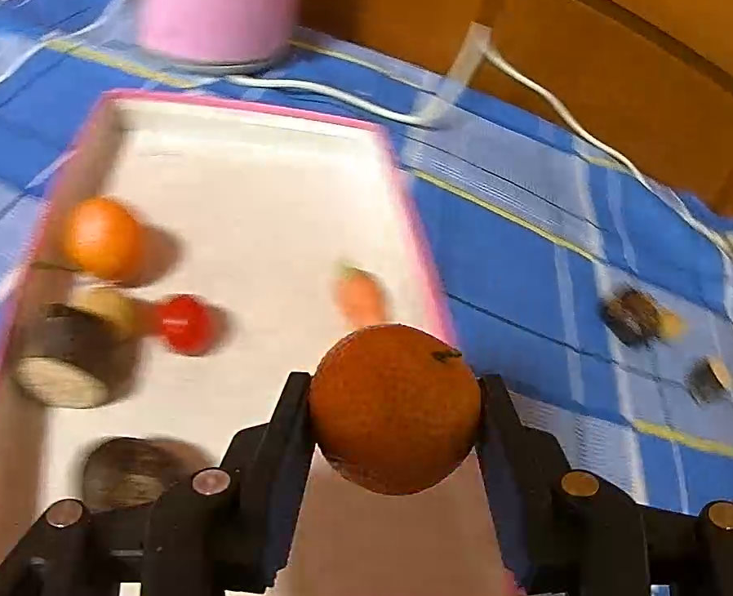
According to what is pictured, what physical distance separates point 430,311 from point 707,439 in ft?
0.75

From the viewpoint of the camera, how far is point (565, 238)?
0.38 metres

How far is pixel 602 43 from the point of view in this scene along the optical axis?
0.46m

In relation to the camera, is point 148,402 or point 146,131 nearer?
point 148,402

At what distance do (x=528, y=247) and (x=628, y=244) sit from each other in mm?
132

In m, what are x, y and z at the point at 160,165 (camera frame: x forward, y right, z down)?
(0.285, -0.129, -0.080)

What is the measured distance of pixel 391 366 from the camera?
0.10 metres

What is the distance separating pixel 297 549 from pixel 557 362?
19.0 centimetres

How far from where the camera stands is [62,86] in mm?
312

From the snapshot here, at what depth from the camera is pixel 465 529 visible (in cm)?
18.9

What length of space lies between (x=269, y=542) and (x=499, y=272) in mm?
280

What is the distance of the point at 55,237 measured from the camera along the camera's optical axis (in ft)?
0.67

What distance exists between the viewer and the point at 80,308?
0.556 ft

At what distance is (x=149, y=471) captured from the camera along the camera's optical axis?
0.15 meters

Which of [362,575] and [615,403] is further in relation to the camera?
[615,403]

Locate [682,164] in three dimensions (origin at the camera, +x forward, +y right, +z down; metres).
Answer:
(0.532, 0.403, -0.164)
